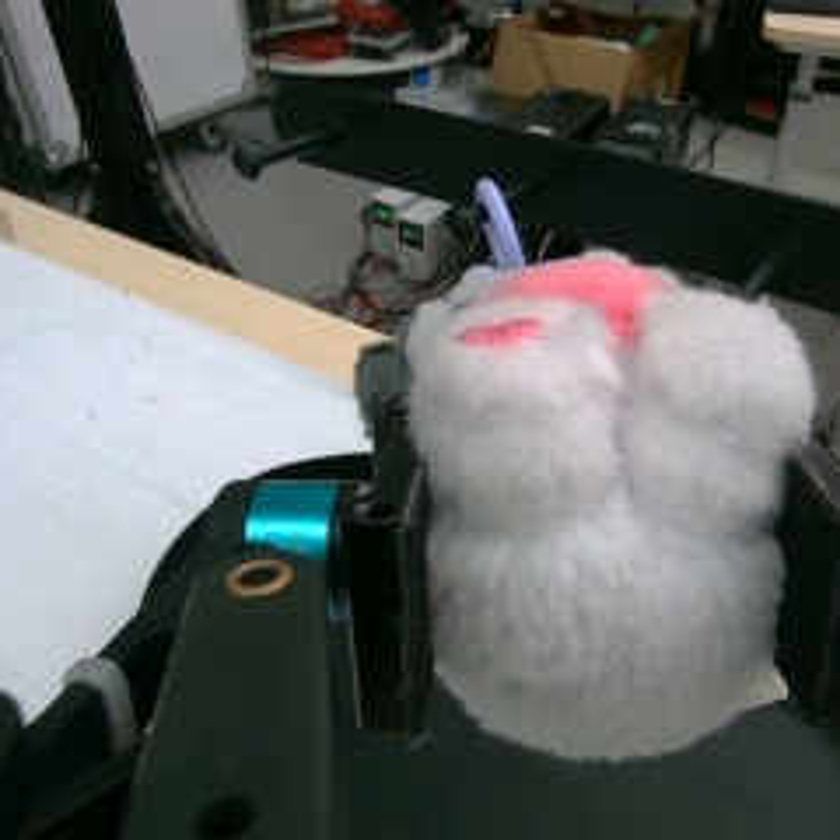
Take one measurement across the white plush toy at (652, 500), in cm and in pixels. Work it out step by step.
Actual span ≈ 4.0 cm
Edge pixels: (431, 525), (783, 486)
Apparent span = sqrt((783 - 431)^2 + (525 - 486)^2) = 354 px
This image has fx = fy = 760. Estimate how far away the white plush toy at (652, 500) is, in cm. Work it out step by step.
Distance = focal length * actual span / apparent span = 760 * 4.0 / 354 = 8.6 cm
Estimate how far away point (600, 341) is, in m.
0.09
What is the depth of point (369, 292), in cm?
172.8
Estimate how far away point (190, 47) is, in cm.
217.3
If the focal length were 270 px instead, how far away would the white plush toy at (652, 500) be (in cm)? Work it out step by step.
Distance = focal length * actual span / apparent span = 270 * 4.0 / 354 = 3.1 cm
